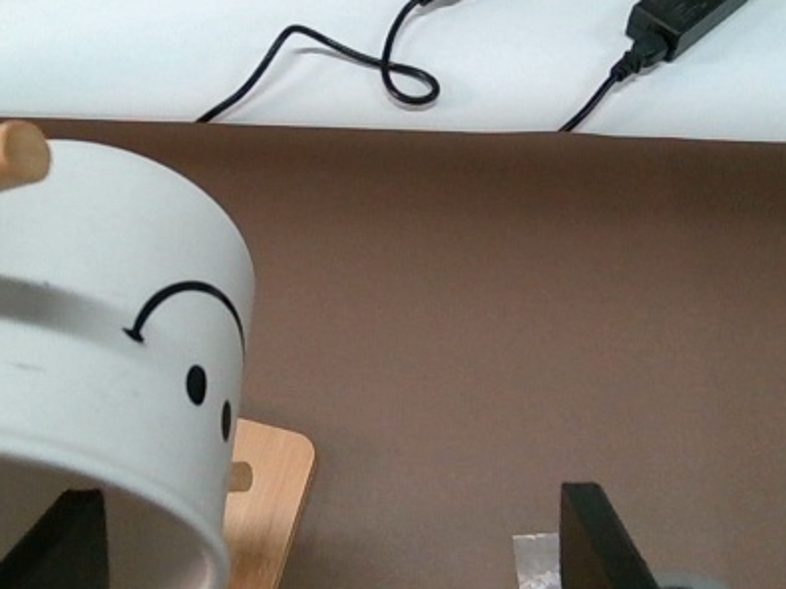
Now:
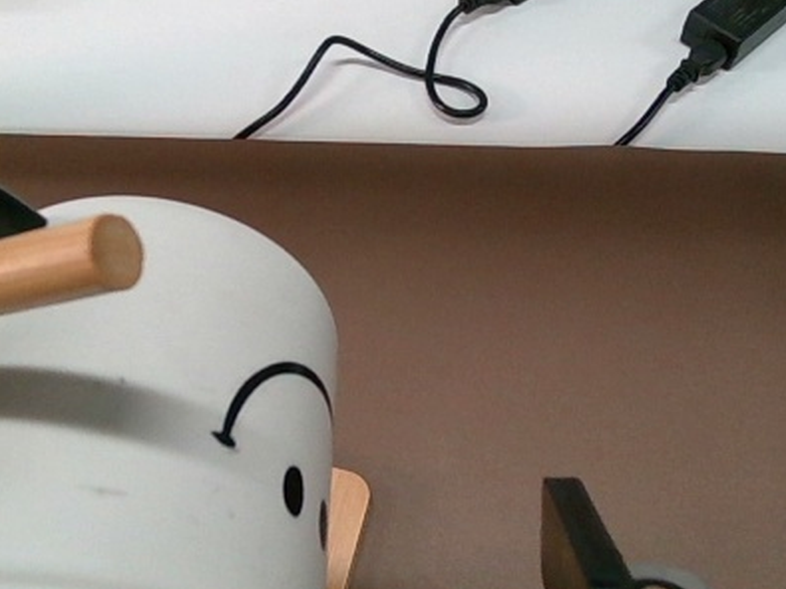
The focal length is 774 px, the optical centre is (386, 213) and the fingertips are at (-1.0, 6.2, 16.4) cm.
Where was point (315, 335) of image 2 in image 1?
[228, 265]
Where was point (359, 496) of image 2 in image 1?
[304, 455]
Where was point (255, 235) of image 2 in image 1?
[176, 177]
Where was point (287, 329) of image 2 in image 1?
[200, 255]
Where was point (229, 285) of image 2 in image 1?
[147, 214]
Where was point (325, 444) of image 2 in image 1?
[233, 357]
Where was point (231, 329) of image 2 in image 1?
[147, 249]
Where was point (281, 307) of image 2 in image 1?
[195, 237]
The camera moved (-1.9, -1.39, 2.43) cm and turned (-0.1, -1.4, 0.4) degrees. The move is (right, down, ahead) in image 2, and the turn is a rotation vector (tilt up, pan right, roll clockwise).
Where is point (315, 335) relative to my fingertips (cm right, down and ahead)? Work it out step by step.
Match in image 1: (228, 265)
Lens distortion: small
With the camera's turn undone = (228, 265) rotated by (0.1, 1.4, -0.4) degrees = (248, 264)
Parallax in y = 264 - 335 = -71 px
Pixels from centre = 264 - 213 = 51 px
Depth = (focal length * move down - pixels from centre * move ahead) / parallax = (774 * (-1.39) - 51 * 2.43) / (-71) = (-1075.86 - 123.93) / (-71) = -1199.79 / (-71) = 16.9 cm
Right of the camera = (x - centre x) * depth / focal length = (315 - 386) * 16.9 / 774 = -1.6 cm
Down from the camera = (y - centre y) * depth / focal length = (335 - 213) * 16.9 / 774 = 2.7 cm
Offset = (right, down, depth) - fingertips = (-1.6, 2.7, 16.9) - (-1.0, 6.2, 16.4) = (-0.6, -3.5, 0.5) cm
Between the fingers? no
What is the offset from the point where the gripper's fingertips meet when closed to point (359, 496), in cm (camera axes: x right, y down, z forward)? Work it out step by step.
Match in image 1: (304, 455)
Lens distortion: small
With the camera's turn undone = (304, 455) rotated by (0.1, 1.4, -0.4) degrees = (325, 453)
Parallax in y = 453 - 496 = -43 px
Pixels from centre = 453 - 213 = 240 px
Depth = (focal length * move down - pixels from centre * move ahead) / parallax = (774 * (-1.39) - 240 * 2.43) / (-43) = (-1075.86 - 583.2) / (-43) = -1659.06 / (-43) = 38.6 cm
Right of the camera = (x - centre x) * depth / focal length = (359 - 386) * 38.6 / 774 = -1.3 cm
Down from the camera = (y - centre y) * depth / focal length = (496 - 213) * 38.6 / 774 = 14.1 cm
Offset = (right, down, depth) - fingertips = (-1.3, 14.1, 38.6) - (-1.0, 6.2, 16.4) = (-0.3, 7.9, 22.2) cm
Between the fingers? no
